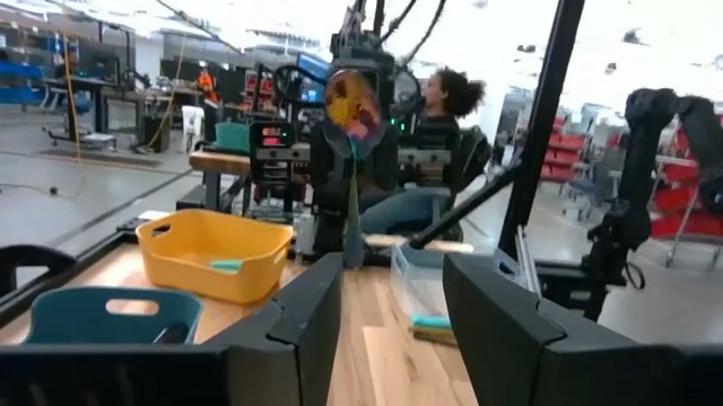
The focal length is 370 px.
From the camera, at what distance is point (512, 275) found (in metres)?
0.593

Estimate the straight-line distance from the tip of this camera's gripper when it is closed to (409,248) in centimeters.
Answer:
57.3

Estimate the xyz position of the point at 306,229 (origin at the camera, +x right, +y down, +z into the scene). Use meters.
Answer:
(-0.119, 0.049, 0.765)

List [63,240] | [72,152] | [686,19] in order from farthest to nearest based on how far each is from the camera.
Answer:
[72,152] > [686,19] > [63,240]

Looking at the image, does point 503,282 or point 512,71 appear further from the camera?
point 512,71

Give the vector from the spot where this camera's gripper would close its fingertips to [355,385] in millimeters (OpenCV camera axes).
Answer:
(-19, 177, 288)

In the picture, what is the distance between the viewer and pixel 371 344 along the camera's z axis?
1.555 ft

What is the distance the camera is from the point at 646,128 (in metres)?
0.676

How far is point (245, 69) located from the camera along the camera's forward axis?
4840 millimetres

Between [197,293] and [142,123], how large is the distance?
5.542m

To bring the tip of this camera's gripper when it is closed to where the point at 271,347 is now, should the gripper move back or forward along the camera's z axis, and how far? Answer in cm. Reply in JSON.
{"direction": "back", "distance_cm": 5.4}

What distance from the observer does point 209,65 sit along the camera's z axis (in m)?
4.849

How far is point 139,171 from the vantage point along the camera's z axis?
4.358 meters

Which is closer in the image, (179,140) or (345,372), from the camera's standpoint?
(345,372)

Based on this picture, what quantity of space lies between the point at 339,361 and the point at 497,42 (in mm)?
4760

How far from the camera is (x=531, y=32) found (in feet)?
13.769

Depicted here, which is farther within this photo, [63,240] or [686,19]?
[686,19]

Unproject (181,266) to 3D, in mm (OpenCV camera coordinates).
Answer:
(-255, 85, 510)

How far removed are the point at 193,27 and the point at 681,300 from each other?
6.084m

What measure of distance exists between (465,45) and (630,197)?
166.61 inches

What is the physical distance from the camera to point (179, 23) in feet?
15.434

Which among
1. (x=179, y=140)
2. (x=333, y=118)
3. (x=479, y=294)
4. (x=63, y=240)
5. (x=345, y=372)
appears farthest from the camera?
(x=179, y=140)

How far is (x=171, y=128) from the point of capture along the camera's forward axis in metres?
5.315

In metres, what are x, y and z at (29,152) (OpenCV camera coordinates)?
(-3.957, -0.634, 4.291)

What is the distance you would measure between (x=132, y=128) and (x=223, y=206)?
4.338 m

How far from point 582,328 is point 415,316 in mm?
497

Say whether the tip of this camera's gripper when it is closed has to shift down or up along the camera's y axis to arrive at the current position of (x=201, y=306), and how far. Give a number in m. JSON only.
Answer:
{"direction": "down", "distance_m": 0.080}
